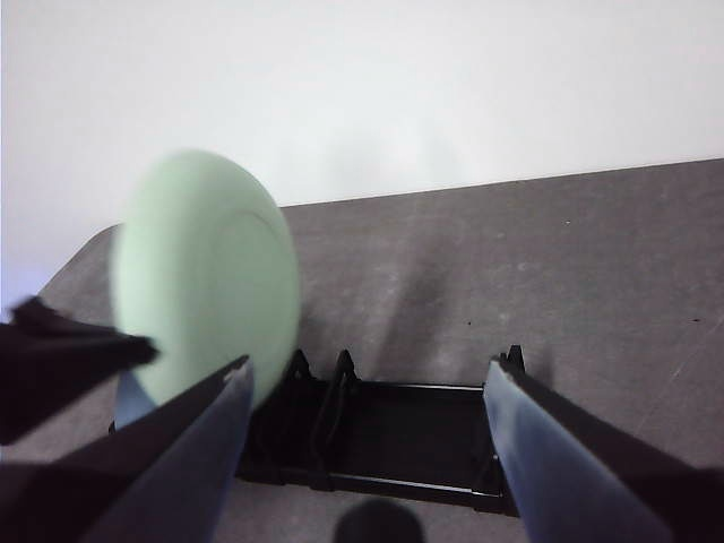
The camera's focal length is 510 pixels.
### If the gripper were to line up with the green plate at (204,276), would it shift left or right?
left

### what's the forward distance to the green plate at (204,276) from the fingertips along the approach axis
(Unit: cm)
21.2 cm

### What distance lies between the rack at (385,436) and the tips of the gripper (cm)?
40.1 cm

